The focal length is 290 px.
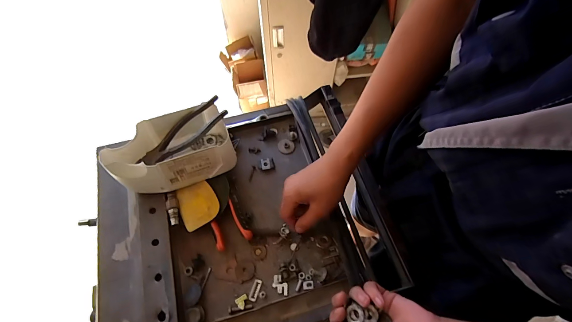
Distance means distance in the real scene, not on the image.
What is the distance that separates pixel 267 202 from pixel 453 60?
33.3cm

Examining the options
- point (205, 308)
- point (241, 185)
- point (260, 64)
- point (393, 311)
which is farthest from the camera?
point (260, 64)

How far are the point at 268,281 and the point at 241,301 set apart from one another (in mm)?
46

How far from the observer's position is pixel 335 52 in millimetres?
882

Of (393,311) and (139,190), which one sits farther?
(139,190)

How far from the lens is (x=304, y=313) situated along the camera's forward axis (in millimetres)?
407

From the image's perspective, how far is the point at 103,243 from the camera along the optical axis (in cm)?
45.5

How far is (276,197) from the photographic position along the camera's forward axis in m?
0.494

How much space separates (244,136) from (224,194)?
134mm

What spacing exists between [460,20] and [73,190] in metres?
2.349

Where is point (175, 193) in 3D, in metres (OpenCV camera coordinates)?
(-0.176, 0.052, 0.453)

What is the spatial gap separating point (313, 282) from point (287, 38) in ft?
3.293

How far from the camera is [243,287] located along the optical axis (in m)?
0.421

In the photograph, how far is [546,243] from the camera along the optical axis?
0.187m

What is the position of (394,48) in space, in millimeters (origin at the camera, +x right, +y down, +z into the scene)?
(127, -132, 333)

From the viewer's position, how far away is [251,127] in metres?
0.545

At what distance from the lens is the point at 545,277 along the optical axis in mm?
199

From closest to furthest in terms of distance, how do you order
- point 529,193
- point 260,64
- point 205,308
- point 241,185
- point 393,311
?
point 529,193 < point 393,311 < point 205,308 < point 241,185 < point 260,64

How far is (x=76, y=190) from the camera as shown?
194.4 centimetres

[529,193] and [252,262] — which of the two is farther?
[252,262]

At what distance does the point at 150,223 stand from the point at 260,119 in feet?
0.866

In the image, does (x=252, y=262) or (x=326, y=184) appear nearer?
(x=326, y=184)

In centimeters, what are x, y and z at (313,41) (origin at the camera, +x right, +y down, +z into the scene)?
(8.5, -36.8, 87.8)
